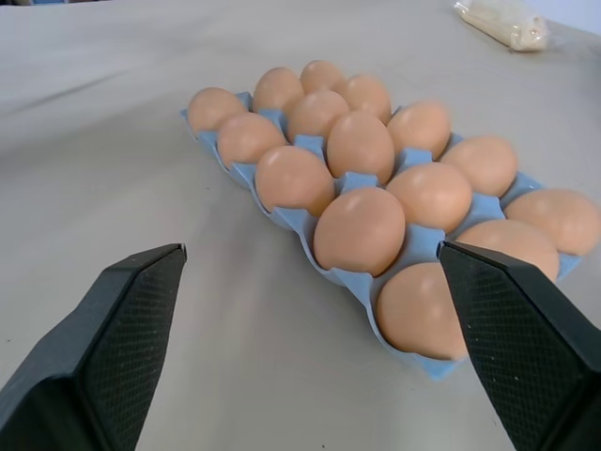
Query: Find the distance between the surface at (x=105, y=91) and the surface at (x=531, y=231). I need it in centimeters. No need to be exact. Leave out the unit.
Result: 37
Query: Estimate depth: the surface at (x=331, y=278). I need it in centimeters. No need to be exact. Leave out the unit.
Result: 17
Query: How far is the surface at (x=531, y=231) from where the picture was taken in centimeters? No need to be exact. Leave out the unit.
Result: 17
Query: How far is the surface at (x=331, y=278) away from the surface at (x=254, y=376) in centimeters? No need to be exact. Leave out the unit.
Result: 5
Query: What's the depth of the surface at (x=254, y=376) in this frame in centimeters? No need to be exact. Leave out the unit.
Result: 16
Query: Depth estimate for the surface at (x=585, y=58), please. I need it in centimeters. No need to be exact. Leave out the unit.
Result: 47
Query: Is it the case that the surface at (x=591, y=230) is closer to the camera than the surface at (x=105, y=91)?
Result: Yes.
